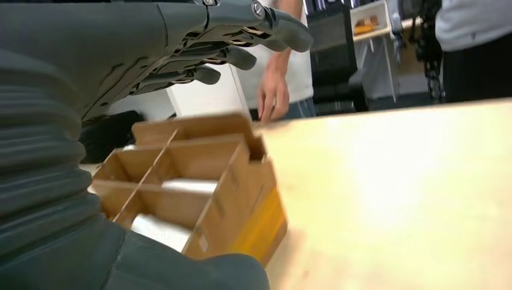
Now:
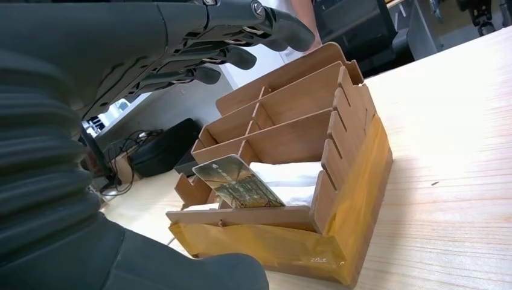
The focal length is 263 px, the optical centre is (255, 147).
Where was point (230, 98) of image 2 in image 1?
[146, 128]
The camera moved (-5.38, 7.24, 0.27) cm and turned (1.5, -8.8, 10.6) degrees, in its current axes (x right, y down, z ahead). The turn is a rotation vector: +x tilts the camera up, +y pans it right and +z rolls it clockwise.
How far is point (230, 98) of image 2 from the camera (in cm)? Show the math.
In image 1: (146, 128)
Lens distortion: small
Corrected for the turn = (146, 128) rotated by (-1.5, 8.8, -10.6) degrees = (190, 151)
Shift in y = 151 - 98 = 53 px
Pixels from centre = 151 - 147 = 4 px
Depth = (focal length * move down - pixels from centre * move ahead) / shift = (263 * 7.24 - 4 * 0.27) / 53 = (1904.12 - 1.08) / 53 = 1903.04 / 53 = 35.9 cm
